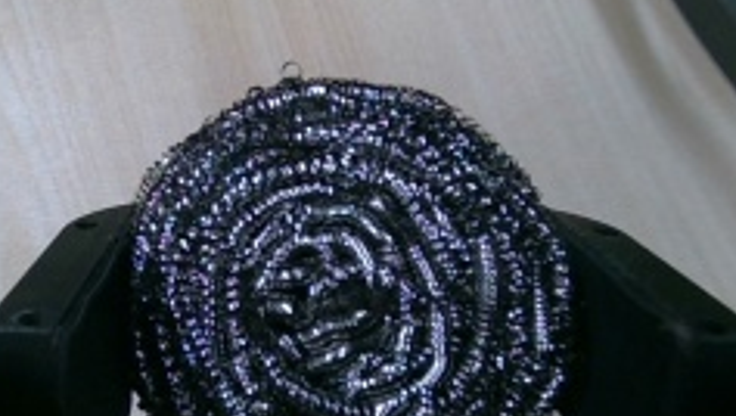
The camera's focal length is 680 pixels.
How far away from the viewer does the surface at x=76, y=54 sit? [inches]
6.2
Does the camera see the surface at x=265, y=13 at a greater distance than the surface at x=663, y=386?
Yes.
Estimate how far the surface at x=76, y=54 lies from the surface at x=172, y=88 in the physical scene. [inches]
1.0
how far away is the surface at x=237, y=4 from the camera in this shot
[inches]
6.4
